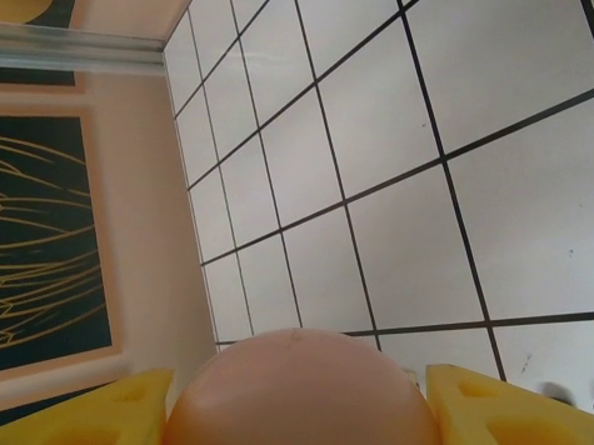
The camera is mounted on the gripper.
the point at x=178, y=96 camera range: 64.3 centimeters
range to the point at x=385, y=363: 8.5 centimeters
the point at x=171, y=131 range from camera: 72.3 centimeters
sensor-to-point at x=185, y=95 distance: 62.3 centimeters
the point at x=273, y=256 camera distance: 48.2 centimeters
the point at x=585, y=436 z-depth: 6.7 centimeters
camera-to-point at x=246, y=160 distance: 50.5 centimeters
